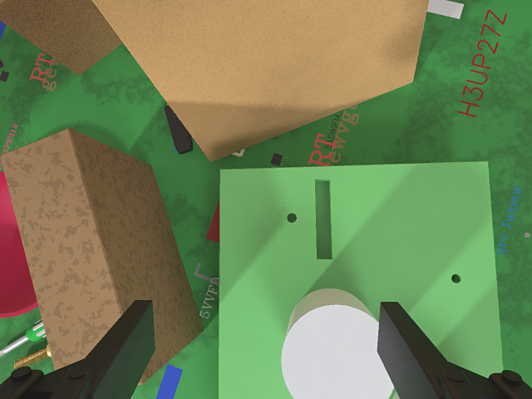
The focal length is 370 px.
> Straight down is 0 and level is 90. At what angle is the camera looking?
9 degrees
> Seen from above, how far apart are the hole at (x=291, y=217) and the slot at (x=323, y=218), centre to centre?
2.0 cm
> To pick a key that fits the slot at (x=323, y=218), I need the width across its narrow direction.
1.0 cm
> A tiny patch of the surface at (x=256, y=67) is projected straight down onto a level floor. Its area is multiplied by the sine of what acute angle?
18 degrees
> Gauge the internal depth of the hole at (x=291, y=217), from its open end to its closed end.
1.0 cm
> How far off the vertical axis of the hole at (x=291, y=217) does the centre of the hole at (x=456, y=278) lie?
10.7 cm
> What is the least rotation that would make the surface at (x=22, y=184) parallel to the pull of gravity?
90 degrees
